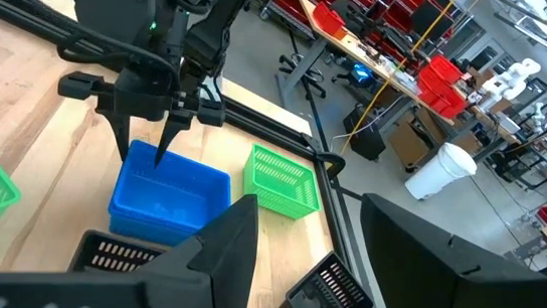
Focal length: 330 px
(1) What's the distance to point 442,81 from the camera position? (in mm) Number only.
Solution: 2486
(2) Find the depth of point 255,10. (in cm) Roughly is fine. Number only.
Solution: 401
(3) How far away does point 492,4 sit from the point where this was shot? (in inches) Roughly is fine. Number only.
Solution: 172
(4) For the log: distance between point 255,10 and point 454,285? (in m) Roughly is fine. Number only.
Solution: 4.35
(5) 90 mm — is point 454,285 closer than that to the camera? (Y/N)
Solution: Y
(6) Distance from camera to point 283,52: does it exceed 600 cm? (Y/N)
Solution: N
